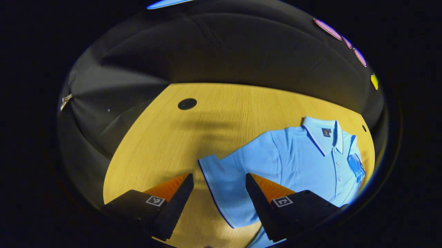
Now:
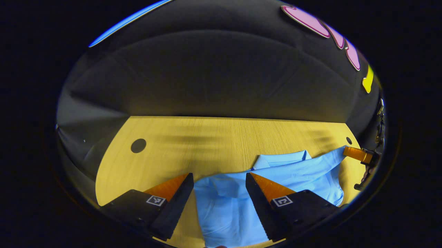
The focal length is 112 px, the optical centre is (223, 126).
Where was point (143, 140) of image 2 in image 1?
[193, 99]
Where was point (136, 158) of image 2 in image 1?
[186, 115]
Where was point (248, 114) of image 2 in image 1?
[290, 87]
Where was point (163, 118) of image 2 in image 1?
[211, 84]
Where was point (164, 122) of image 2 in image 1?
[213, 87]
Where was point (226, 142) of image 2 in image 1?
[276, 105]
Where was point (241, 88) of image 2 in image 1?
[290, 61]
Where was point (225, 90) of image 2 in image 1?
[279, 61]
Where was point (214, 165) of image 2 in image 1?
[271, 120]
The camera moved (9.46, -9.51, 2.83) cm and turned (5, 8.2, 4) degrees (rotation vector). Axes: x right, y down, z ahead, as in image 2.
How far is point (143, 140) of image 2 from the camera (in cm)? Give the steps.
Same point in image 1: (193, 99)
Lens distortion: too large to triangulate
Depth by eye ≈ 25.9 cm
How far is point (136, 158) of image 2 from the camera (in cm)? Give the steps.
Same point in image 1: (186, 115)
Lens distortion: too large to triangulate
Depth by eye ≈ 21.2 cm
